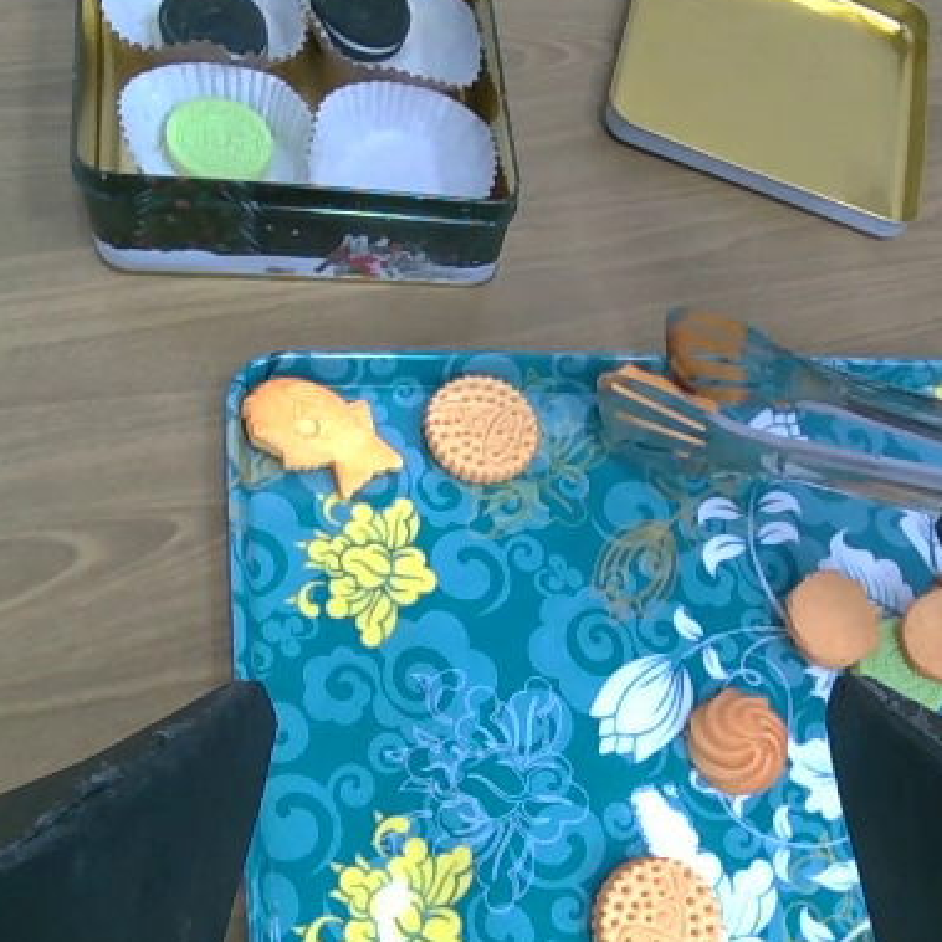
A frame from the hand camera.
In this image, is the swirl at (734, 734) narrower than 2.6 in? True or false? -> true
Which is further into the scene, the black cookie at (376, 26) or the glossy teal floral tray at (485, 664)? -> black cookie
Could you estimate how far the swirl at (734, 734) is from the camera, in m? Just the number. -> 0.375
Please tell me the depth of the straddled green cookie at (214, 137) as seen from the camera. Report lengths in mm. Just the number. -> 406
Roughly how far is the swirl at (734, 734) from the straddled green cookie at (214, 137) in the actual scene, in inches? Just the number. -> 12.8
